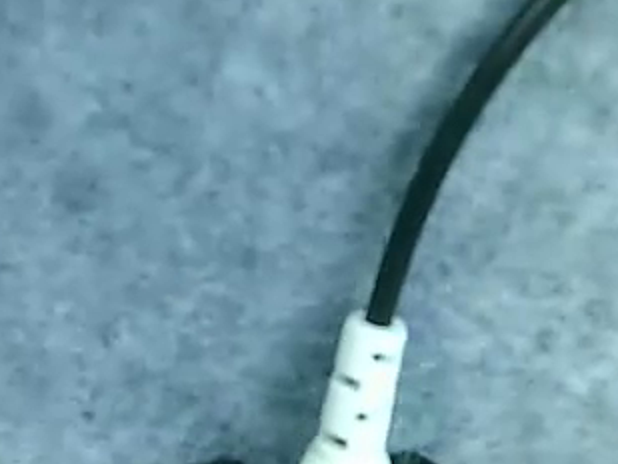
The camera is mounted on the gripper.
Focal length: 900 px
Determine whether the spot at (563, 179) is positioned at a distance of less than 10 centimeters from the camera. No
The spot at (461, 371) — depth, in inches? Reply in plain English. Along the camera's viewing axis, the spot at (461, 371) is 5.3 inches out.
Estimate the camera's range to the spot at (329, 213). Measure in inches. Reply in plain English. Seen from the camera, the spot at (329, 213) lies at a depth of 5.2 inches.
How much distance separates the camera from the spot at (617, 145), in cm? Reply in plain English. The z-distance from the camera to the spot at (617, 145) is 12.5 centimeters.
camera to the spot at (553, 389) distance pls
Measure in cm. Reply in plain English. In this image, the depth of the spot at (553, 389) is roughly 13.6 centimeters.
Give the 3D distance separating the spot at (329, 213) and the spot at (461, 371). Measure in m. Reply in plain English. The actual distance between the spot at (329, 213) and the spot at (461, 371) is close to 0.031 meters.
